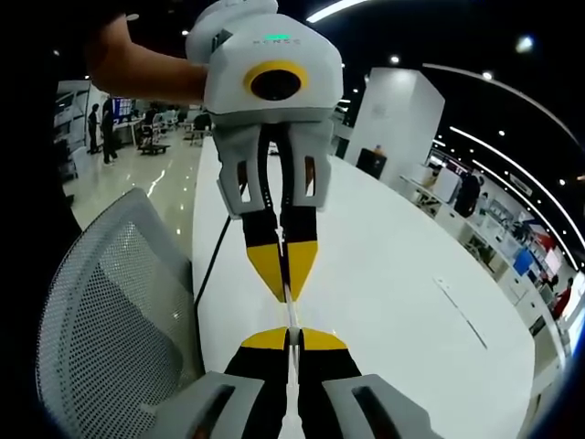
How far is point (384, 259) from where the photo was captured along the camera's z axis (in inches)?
18.51

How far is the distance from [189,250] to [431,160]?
221.86 inches

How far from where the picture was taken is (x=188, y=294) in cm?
27.5

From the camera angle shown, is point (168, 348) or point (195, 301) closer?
point (168, 348)

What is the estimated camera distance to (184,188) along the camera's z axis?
2381 mm

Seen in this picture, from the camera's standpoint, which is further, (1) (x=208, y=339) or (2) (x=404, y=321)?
(2) (x=404, y=321)

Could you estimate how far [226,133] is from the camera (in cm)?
10.6

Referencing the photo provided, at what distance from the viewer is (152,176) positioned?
8.220ft

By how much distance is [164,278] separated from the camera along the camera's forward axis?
251 millimetres

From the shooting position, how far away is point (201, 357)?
0.658 feet

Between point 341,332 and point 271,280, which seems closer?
point 271,280

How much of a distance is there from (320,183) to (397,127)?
2811 millimetres

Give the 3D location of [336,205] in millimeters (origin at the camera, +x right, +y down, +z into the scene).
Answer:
(158, -109, 681)

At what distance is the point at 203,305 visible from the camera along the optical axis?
0.251 m

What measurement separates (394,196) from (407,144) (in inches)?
68.29

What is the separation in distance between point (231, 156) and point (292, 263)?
8.6cm

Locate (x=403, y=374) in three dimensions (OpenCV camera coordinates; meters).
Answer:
(0.177, 0.223, 0.211)

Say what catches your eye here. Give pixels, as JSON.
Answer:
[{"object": "bag", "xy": [289, 313]}]
